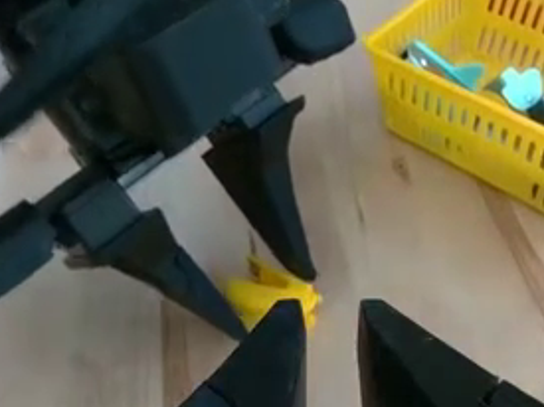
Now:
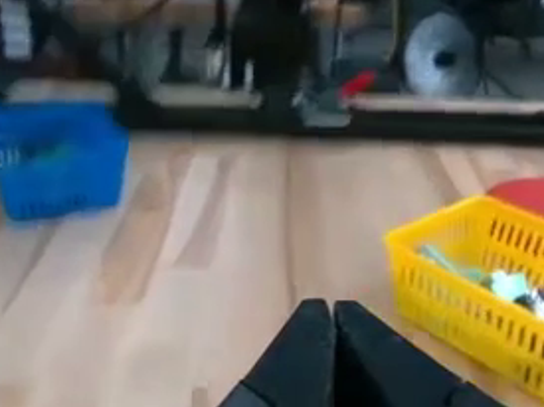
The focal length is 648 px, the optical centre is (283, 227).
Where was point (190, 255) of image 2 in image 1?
hidden
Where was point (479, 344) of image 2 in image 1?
[488, 165]
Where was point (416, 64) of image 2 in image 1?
out of view
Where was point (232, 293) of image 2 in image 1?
hidden
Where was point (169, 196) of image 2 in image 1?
out of view
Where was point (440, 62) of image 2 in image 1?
out of view
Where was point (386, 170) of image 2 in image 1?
out of view
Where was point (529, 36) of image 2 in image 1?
out of view
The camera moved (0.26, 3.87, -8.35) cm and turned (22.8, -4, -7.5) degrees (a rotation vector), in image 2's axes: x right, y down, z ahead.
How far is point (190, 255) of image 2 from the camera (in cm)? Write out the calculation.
In image 1: hidden, so can't triangulate
Depth ≈ 49.0 cm
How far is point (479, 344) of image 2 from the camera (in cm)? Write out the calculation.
In image 1: (488, 165)
Lens distortion: small
Without the rotation = (488, 165) rotated by (-22.8, 4, 7.5) degrees = (541, 464)
Disparity in y = 464 - 344 = 120 px
Pixels from centre = 464 - 227 = 237 px
Depth = (focal length · move down - pixels from centre · move ahead) / disparity = (648 · 3.87 - 237 · (-8.35)) / 120 = (2507.76 - (-1978.95)) / 120 = 4486.71 / 120 = 37.4 cm
